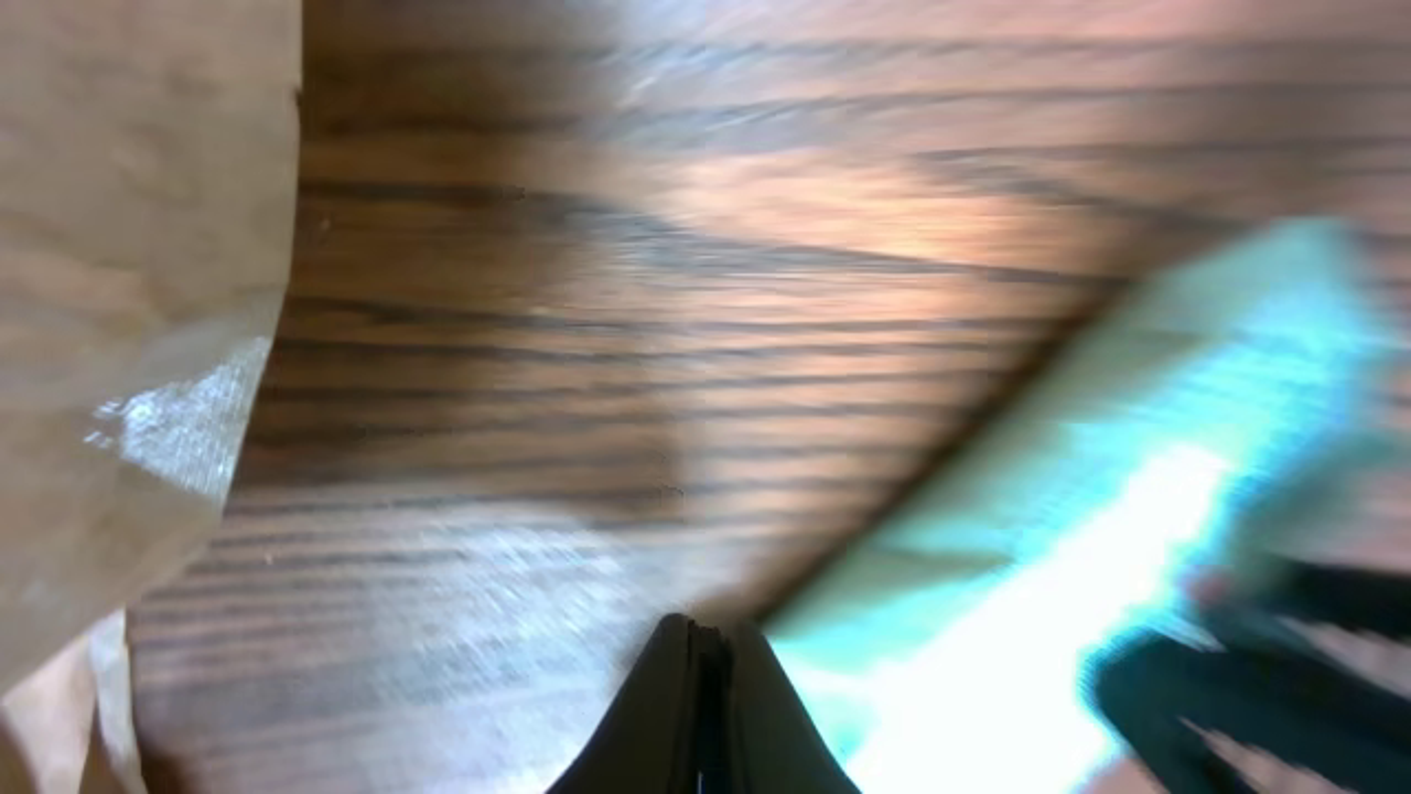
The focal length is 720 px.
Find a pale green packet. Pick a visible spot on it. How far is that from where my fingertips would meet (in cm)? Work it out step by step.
Where the fingertips would meet: at (700, 652), depth ≈ 9.5 cm
Pale green packet: at (1198, 411), depth ≈ 10.6 cm
Ahead = object depth - fingertip depth = 10.6 - 9.5 = 1.1 cm
Right of the fingertips ≈ 7.4 cm
Down from the fingertips ≈ -3.2 cm
Distance = √(ahead² + right² + down²) = √(1.1² + 7.4² + (-3.2)²) = 8.1 cm
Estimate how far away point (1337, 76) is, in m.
0.110
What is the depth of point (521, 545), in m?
0.103
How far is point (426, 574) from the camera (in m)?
0.101
